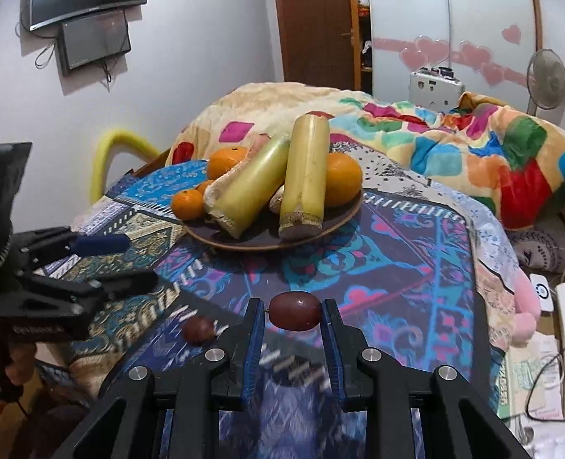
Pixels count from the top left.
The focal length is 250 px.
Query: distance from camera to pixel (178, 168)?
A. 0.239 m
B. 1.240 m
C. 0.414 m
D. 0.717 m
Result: C
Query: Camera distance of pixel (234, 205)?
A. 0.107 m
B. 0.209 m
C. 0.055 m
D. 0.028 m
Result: B
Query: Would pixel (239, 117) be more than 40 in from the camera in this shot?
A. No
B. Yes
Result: A
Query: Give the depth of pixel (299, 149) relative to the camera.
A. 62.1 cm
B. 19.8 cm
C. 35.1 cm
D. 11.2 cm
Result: B
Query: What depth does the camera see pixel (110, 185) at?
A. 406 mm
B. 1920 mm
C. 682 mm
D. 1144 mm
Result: D
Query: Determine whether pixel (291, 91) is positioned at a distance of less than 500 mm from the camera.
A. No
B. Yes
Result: A
